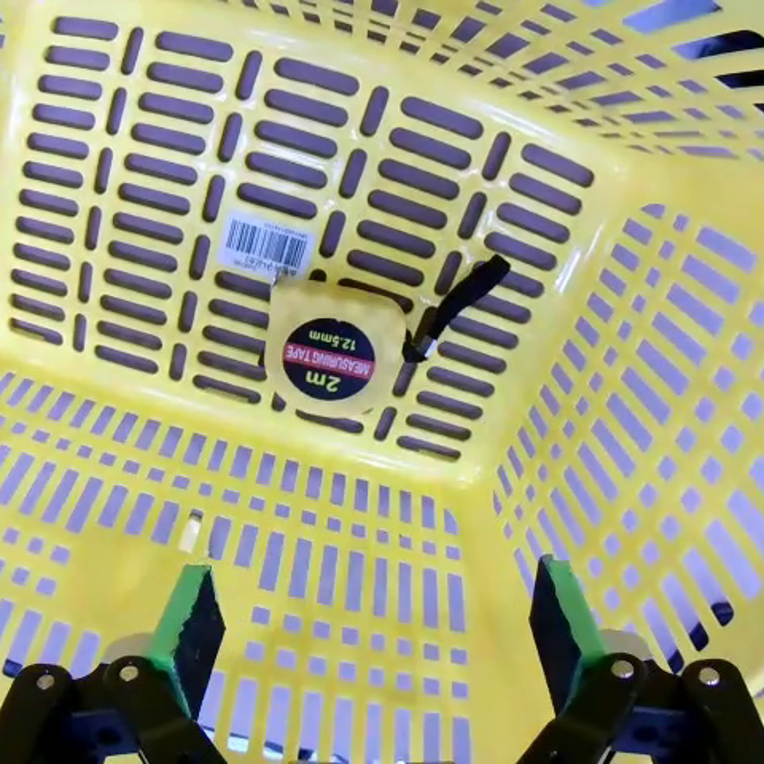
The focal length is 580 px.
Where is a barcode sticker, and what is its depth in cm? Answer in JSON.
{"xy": [269, 250], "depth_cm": 26.1}
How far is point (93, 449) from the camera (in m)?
0.263
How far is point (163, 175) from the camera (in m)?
0.245
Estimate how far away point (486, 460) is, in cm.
31.3
